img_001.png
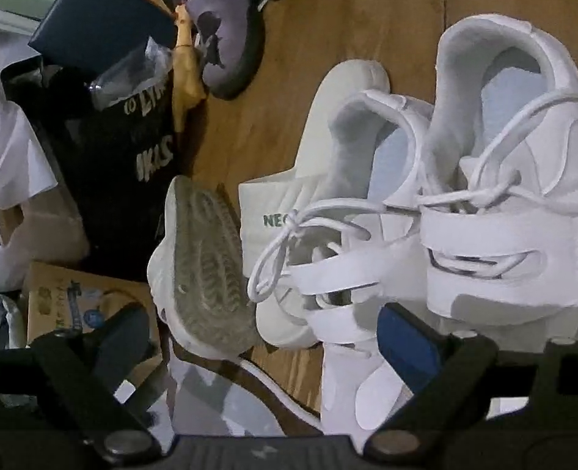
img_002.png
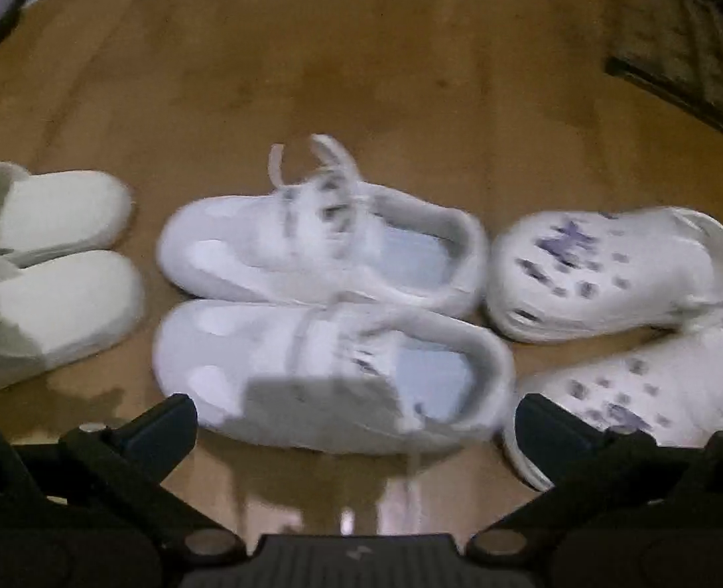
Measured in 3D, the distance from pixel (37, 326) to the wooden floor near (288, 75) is 0.351 metres.
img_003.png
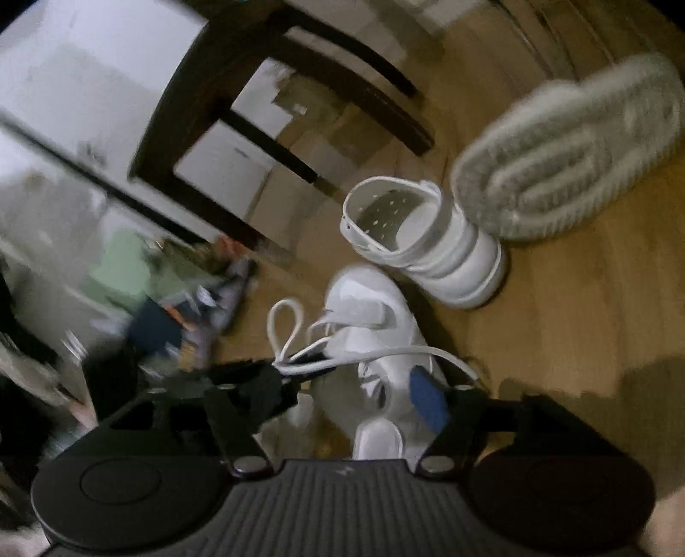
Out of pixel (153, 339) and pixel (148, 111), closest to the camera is pixel (153, 339).
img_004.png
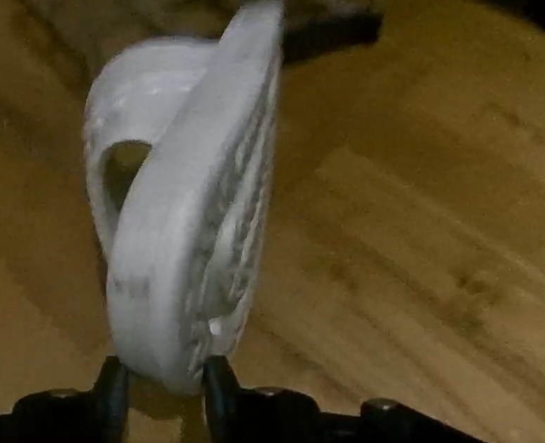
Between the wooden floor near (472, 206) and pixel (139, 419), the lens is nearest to pixel (139, 419).
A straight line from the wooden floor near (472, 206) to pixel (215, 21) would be 0.287 metres long.
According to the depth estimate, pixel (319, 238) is 0.296 metres from the camera.
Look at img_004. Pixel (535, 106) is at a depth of 0.407 metres.
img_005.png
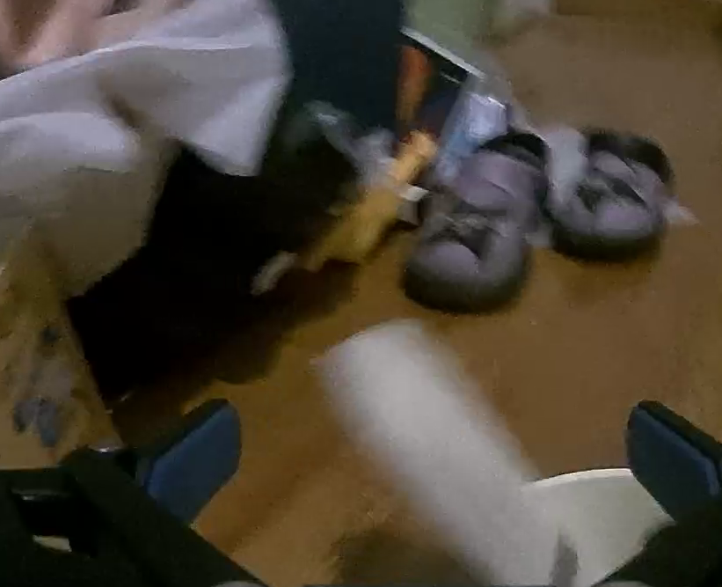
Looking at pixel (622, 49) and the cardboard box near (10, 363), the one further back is pixel (622, 49).
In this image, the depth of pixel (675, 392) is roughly 0.480 metres.
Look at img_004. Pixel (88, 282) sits 0.266 metres from the camera.
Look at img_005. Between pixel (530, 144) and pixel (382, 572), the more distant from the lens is pixel (530, 144).
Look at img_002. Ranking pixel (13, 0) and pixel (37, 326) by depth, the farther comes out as pixel (13, 0).
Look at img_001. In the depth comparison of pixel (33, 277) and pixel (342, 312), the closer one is pixel (342, 312).
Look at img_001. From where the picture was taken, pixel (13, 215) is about 0.494 metres away.
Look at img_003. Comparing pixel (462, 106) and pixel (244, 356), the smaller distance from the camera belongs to pixel (462, 106).
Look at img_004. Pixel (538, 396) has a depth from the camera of 0.234 metres.
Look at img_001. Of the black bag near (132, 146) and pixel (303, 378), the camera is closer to pixel (303, 378).
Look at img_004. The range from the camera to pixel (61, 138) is 0.348 metres.
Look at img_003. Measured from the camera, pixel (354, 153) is 0.737 metres away.
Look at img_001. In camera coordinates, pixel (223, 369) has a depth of 0.481 metres.
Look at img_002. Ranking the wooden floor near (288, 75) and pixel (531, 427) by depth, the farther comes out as the wooden floor near (288, 75).
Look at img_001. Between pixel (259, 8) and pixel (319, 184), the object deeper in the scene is pixel (259, 8).
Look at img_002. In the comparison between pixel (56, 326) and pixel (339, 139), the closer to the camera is pixel (56, 326).
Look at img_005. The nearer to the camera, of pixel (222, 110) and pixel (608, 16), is pixel (222, 110).
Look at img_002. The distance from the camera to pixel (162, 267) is 0.368 metres.
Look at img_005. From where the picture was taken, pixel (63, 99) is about 0.294 metres away.
